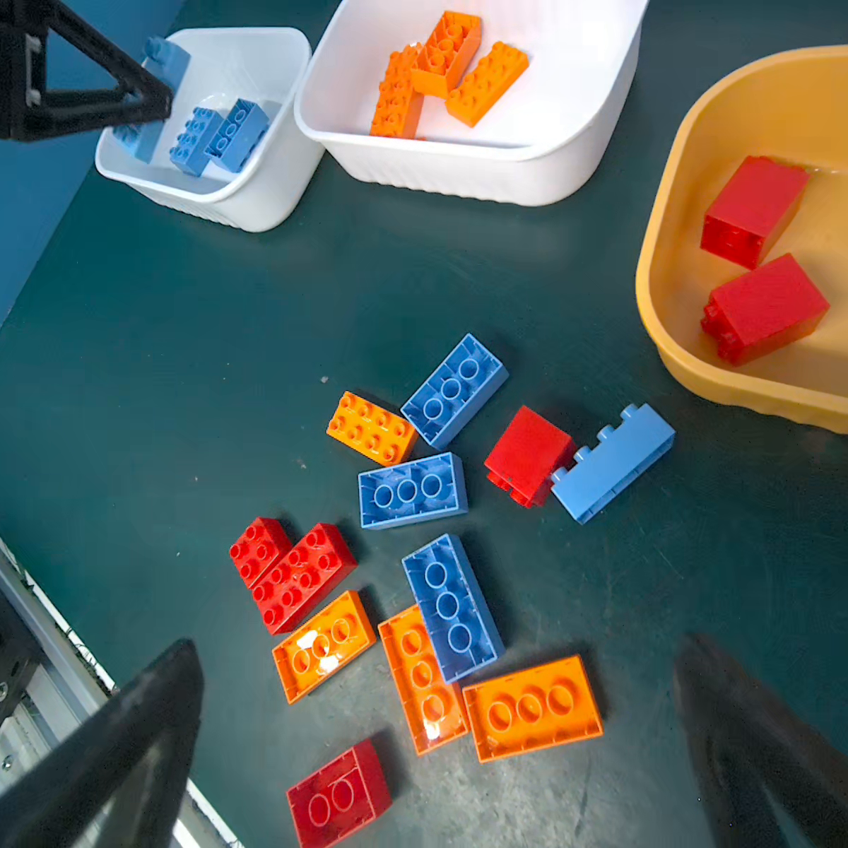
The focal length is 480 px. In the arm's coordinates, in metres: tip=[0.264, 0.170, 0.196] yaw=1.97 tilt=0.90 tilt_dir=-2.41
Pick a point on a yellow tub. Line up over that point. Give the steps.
Yellow tub: pixel (699, 382)
Spot straight below the gripper: (553, 633)
Offset right in the image ≈ 0.084 m
Offset up in the image ≈ 0.108 m
Image right, in the arm's axes = (cos(yaw), sin(yaw)) = (cos(1.97), sin(1.97)) = (-0.389, 0.921)
Image up, in the arm's axes = (-sin(yaw), cos(yaw)) = (-0.921, -0.389)
Move = offset right * image right + offset up * image up = 0.084 * (-0.389, 0.921) + 0.108 * (-0.921, -0.389) = (-0.132, 0.035) m
New position = tip + move = (0.264, 0.170) + (-0.132, 0.035) = (0.132, 0.205) m
Length of the move = sqrt((-0.132)^2 + 0.035^2) = 0.137 m
Already lined up (within 0.02 m)? 0.137 >= 0.02, so no
